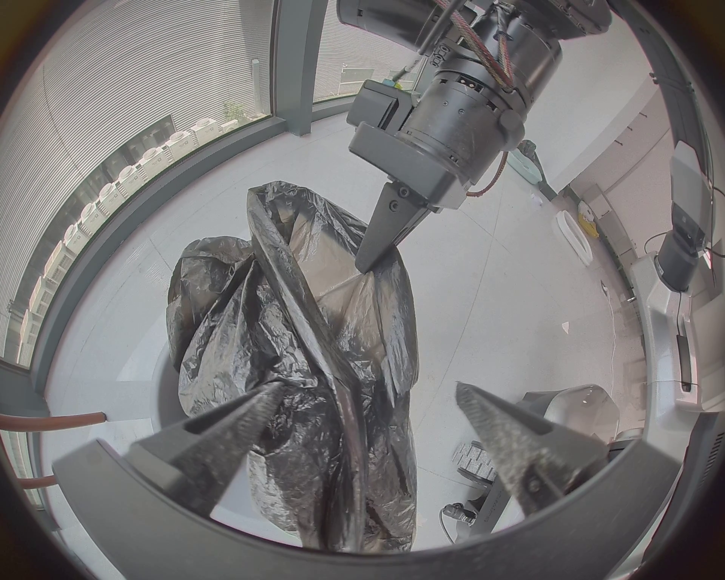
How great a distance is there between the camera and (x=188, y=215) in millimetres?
418

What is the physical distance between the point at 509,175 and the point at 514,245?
2.462 feet

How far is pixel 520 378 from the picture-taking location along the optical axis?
481 mm

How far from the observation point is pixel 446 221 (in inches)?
24.88

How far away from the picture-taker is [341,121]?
29.62 inches

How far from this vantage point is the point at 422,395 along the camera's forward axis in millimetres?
407

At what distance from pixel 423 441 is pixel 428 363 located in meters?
0.18

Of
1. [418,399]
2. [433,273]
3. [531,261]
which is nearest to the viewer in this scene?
[418,399]

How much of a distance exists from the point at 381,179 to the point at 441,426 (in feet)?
2.48

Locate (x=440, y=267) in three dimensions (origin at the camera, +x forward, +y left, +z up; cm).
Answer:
(54.8, -22.8, 6.5)

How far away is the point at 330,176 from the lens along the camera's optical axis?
1.901 feet

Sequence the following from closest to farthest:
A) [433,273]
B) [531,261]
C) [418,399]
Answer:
[418,399] → [433,273] → [531,261]

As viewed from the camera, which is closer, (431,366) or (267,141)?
(431,366)

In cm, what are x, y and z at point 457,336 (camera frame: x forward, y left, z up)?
(48.2, -25.1, -12.2)

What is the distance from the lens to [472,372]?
455mm

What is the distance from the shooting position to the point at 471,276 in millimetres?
569

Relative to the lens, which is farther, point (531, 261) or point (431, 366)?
point (531, 261)

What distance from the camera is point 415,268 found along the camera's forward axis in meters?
0.53

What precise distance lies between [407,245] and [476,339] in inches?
12.98

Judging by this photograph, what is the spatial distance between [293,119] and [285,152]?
0.542 feet

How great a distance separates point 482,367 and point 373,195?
60.6 cm

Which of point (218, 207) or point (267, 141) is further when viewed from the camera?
point (267, 141)

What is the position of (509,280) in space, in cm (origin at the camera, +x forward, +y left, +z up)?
(61.5, -53.5, 3.6)
